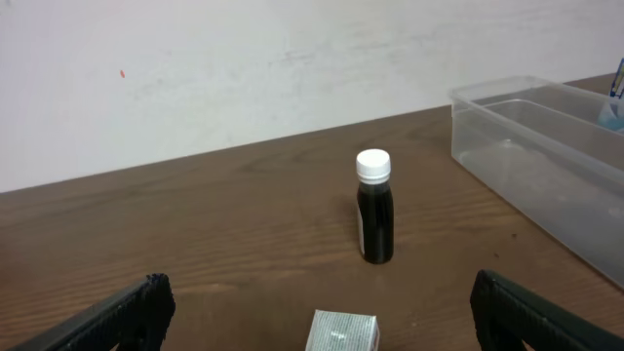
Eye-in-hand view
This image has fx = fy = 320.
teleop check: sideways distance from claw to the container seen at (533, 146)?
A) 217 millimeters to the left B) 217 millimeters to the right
B)

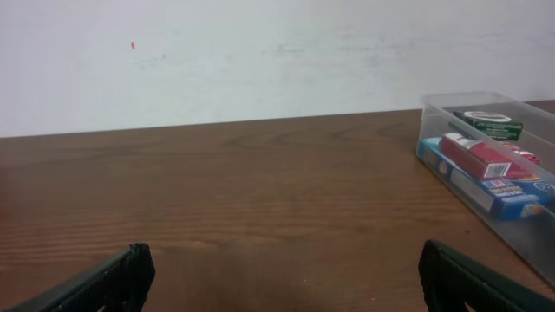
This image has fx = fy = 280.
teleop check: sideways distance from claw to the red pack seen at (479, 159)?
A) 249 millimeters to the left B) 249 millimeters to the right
B)

